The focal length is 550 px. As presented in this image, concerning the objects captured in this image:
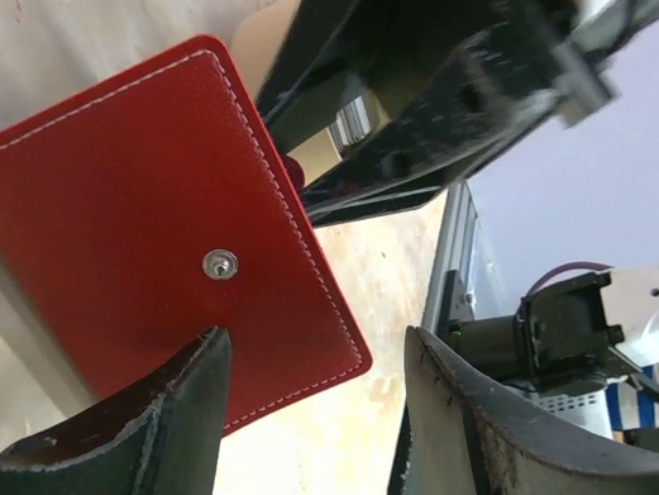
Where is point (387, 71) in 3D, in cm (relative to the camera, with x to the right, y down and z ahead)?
(2.0, -6.1, 19.3)

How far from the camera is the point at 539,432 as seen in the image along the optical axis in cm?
7.8

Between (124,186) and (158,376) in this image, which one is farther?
(124,186)

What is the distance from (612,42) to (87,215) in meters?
0.156

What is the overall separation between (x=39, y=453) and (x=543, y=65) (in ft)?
0.399

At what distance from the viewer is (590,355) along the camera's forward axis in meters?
0.413

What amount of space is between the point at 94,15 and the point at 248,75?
78 millimetres

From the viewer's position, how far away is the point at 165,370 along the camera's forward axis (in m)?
0.106

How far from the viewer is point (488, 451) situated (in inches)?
2.96

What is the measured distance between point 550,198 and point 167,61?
702mm

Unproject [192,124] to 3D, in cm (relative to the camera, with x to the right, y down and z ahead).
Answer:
(-3.2, -2.9, 12.8)

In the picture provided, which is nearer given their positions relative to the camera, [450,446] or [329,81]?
[450,446]

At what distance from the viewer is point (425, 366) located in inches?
4.56

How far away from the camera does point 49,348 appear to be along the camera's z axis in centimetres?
15.4

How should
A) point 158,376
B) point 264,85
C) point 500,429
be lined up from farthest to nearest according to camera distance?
1. point 264,85
2. point 158,376
3. point 500,429

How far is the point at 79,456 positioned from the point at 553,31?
0.128m

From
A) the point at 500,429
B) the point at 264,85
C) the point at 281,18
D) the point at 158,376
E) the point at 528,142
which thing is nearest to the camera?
the point at 500,429

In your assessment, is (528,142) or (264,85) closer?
(264,85)

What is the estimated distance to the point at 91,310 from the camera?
14.4 centimetres

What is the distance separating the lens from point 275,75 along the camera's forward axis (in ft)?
0.567

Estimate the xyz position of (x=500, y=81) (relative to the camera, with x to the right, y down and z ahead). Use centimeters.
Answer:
(3.8, -3.7, 12.4)

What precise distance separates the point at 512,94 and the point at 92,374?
0.132 meters

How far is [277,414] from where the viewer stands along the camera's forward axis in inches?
9.91
